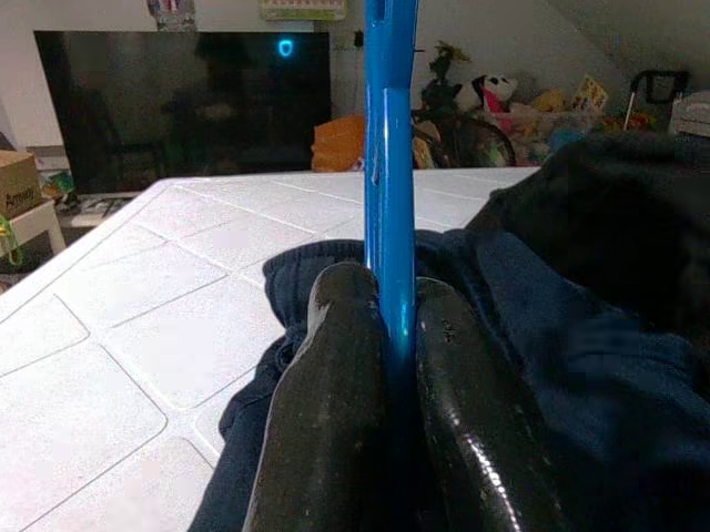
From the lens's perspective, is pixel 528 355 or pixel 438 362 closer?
pixel 438 362

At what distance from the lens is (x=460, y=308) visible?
0.256 ft

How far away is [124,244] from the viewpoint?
1.607 feet

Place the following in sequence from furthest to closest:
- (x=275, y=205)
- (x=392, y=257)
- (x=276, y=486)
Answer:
1. (x=275, y=205)
2. (x=392, y=257)
3. (x=276, y=486)

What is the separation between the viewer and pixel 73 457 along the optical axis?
0.714 ft

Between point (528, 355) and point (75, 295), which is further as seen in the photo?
point (75, 295)

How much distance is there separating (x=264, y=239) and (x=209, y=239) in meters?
0.061

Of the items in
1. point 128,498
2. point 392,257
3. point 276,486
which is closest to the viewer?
point 276,486

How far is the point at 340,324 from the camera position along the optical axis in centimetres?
7.3

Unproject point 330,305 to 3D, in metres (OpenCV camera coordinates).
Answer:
(-0.005, 0.007, 0.080)

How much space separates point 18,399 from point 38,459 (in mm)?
58

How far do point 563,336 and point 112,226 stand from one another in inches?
21.13

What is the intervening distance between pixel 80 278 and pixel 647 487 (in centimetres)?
43.9

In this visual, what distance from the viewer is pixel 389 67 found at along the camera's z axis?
0.101m

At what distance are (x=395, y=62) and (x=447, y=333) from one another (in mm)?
64

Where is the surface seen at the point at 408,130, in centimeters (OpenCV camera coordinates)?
(1.1, -3.0, 9.9)

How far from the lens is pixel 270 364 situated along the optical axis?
8.44 inches

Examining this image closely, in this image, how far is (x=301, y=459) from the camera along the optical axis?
0.182ft

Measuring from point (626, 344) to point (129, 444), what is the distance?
22.8 centimetres

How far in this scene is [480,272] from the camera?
0.643 ft

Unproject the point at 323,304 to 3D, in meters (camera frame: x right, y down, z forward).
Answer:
(-0.007, 0.007, 0.083)

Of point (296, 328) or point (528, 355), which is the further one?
point (296, 328)

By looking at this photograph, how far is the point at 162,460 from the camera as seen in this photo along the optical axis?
0.712 feet
